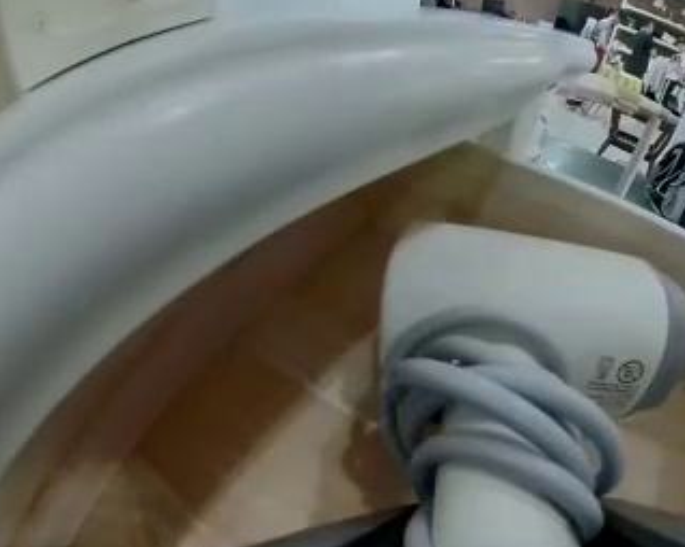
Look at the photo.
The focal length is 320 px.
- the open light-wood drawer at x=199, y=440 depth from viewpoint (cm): 14.8
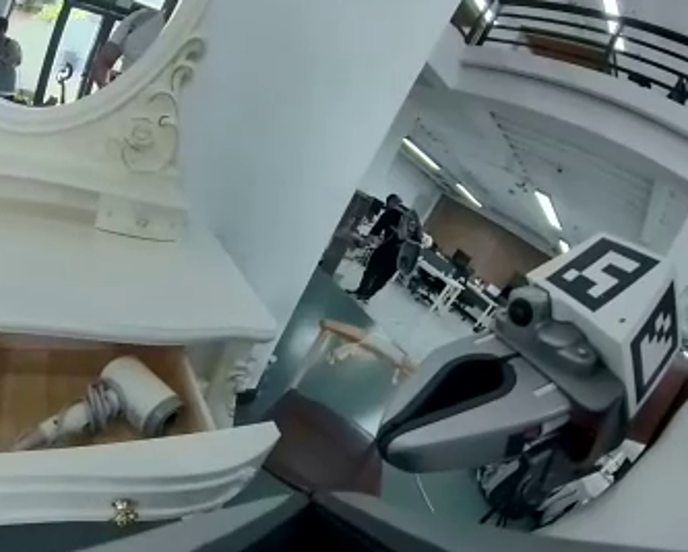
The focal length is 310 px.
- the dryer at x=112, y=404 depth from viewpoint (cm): 31.5
